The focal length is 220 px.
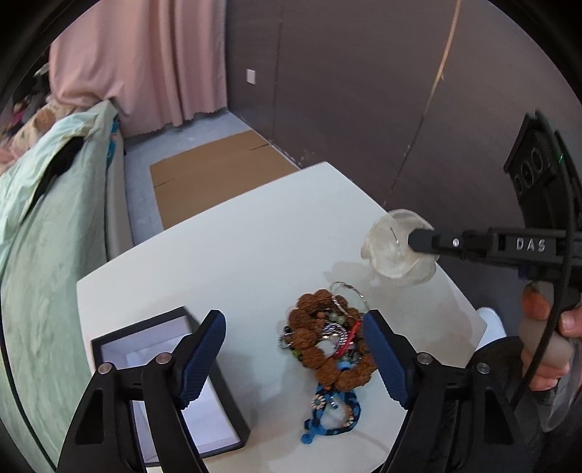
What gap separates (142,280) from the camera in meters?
0.224

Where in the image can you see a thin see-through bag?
(391, 251)

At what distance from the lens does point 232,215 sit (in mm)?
287

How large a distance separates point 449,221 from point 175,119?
1633 millimetres

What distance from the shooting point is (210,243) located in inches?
10.26

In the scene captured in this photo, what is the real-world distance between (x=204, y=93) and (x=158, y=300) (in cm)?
156.9

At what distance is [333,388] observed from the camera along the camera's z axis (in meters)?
0.163

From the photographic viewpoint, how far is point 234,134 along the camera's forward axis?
4.103ft

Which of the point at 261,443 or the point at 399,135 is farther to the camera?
the point at 399,135

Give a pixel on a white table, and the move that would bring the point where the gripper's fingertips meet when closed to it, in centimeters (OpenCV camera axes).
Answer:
(226, 247), offset (-7.9, -4.1, 12.9)

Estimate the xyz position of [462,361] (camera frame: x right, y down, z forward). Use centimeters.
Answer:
(20.5, 13.1, 18.8)

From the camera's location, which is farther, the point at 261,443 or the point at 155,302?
the point at 155,302

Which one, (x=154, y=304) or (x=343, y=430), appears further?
(x=154, y=304)

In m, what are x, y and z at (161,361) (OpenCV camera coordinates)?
(-0.050, 0.042, 0.068)

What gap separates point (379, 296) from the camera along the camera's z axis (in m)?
0.238

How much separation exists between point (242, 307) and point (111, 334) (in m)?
0.136

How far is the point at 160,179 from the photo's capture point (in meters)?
0.984

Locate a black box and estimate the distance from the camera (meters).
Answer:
(207, 420), 0.151 meters

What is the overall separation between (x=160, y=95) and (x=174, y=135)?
32.4 centimetres

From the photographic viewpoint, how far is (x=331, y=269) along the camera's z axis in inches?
9.99
